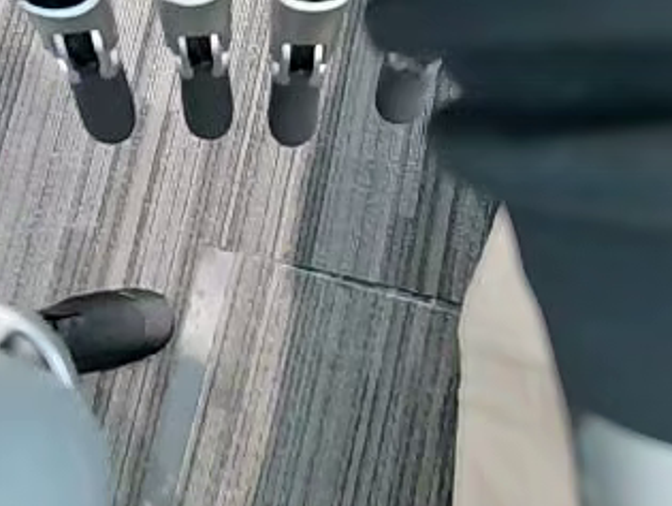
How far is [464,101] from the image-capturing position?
6.6 centimetres

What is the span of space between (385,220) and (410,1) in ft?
1.92

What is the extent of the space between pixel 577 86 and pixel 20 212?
0.58 m

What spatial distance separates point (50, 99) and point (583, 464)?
0.57 m

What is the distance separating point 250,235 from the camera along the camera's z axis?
0.61 meters

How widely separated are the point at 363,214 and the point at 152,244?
0.21 m

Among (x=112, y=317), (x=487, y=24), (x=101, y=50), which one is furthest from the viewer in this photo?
(x=112, y=317)

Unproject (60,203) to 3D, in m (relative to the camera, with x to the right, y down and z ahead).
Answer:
(-0.249, -0.043, 0.555)

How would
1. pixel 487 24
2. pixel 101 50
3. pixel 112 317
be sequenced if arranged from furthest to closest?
1. pixel 112 317
2. pixel 101 50
3. pixel 487 24

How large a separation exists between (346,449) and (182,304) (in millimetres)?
206

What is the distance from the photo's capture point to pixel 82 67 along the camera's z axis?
14.7 centimetres

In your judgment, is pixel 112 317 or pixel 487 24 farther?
pixel 112 317

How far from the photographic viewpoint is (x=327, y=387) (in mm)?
634

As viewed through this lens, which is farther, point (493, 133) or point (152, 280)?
point (152, 280)

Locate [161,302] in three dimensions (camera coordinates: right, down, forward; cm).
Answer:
(-15.7, 4.5, 57.0)

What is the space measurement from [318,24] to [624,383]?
0.10 m

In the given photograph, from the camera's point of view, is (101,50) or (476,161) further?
(101,50)

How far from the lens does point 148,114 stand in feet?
1.87

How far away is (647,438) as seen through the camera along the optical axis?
0.07m

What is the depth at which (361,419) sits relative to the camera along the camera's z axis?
2.112ft

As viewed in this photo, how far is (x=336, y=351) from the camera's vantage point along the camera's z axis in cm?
63.5

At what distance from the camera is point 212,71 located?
0.17 metres

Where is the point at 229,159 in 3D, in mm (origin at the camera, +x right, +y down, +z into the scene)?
(-100, -88, 597)
